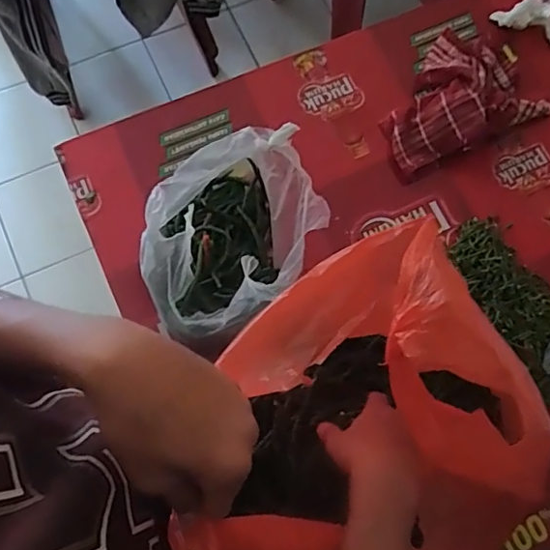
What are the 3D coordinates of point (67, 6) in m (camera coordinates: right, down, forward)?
(-0.605, -0.781, 1.627)

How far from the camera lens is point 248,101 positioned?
855 millimetres

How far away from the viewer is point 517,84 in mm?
861

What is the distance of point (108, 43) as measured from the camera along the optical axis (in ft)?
5.71

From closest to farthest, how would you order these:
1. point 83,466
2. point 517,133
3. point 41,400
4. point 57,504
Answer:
1. point 57,504
2. point 83,466
3. point 41,400
4. point 517,133

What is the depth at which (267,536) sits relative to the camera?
36.2 centimetres

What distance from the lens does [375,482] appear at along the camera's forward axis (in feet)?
1.37

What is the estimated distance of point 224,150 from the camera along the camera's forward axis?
65.8 cm

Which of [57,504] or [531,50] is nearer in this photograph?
[57,504]

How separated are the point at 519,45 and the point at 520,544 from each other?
29.91 inches

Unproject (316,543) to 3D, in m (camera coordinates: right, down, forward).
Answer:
(0.031, 0.202, 0.398)

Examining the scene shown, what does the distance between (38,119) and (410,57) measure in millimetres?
1308

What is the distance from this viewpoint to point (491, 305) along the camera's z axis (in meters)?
0.75

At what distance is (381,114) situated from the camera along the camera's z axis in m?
0.85

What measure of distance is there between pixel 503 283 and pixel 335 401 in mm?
321

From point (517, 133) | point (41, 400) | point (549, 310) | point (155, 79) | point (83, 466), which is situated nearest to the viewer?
point (83, 466)

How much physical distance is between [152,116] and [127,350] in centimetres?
64.1

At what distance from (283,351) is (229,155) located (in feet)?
1.07

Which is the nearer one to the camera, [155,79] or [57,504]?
[57,504]

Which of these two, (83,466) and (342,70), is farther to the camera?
(342,70)

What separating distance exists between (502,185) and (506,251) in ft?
0.38

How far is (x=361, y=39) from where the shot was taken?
0.89m

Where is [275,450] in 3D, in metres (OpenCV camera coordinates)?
(0.000, 0.194, 0.587)
